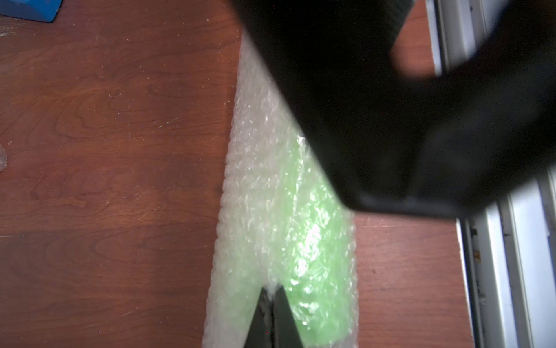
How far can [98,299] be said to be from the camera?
0.640 feet

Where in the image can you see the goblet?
[303, 241]

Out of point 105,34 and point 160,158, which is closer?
point 160,158

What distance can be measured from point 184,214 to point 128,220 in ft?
0.206

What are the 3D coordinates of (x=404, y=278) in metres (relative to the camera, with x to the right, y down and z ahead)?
(0.108, 0.078, 0.160)

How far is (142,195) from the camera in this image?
0.653 ft

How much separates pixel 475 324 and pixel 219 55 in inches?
12.79

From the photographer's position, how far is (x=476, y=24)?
0.175 m

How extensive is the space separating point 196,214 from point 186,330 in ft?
0.326

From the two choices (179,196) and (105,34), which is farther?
(105,34)

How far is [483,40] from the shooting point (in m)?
0.172

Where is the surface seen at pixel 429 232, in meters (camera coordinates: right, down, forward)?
(0.128, 0.043, 0.161)

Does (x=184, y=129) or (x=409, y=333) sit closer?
(x=409, y=333)

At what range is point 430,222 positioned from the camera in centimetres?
16.2

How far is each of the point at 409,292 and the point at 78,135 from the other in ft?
1.190

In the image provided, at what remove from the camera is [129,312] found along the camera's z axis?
18.9cm

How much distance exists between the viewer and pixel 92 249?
0.201m

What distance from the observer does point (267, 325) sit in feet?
0.223
